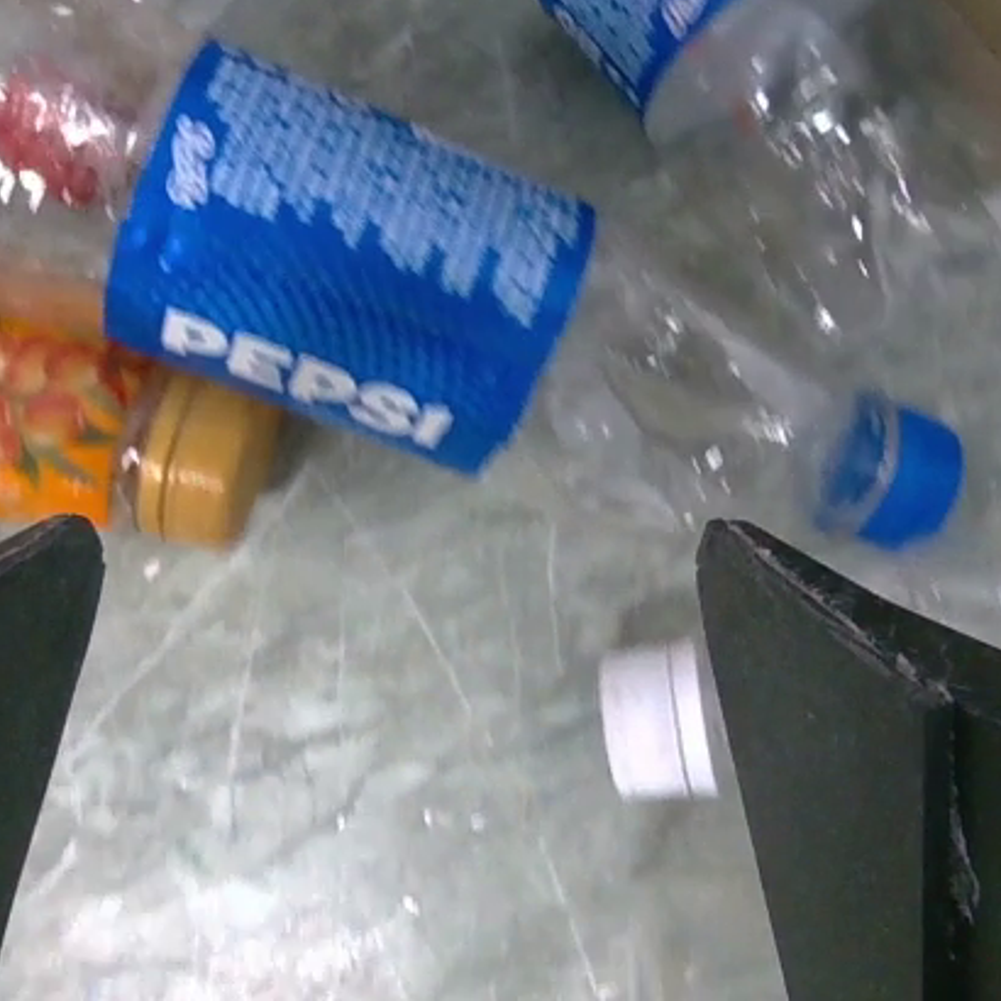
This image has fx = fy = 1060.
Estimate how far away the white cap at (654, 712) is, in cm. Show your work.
True span: about 2.9 cm
Endpoints: (646, 648), (666, 796)
Span in pixels = sqrt((666 - 646)^2 + (796 - 648)^2) = 149 px
Depth = focal length * true span / span in pixels = 1060 * 2.9 / 149 = 20.6 cm
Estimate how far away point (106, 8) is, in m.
0.182
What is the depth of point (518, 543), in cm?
24.6
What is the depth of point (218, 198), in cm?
17.5
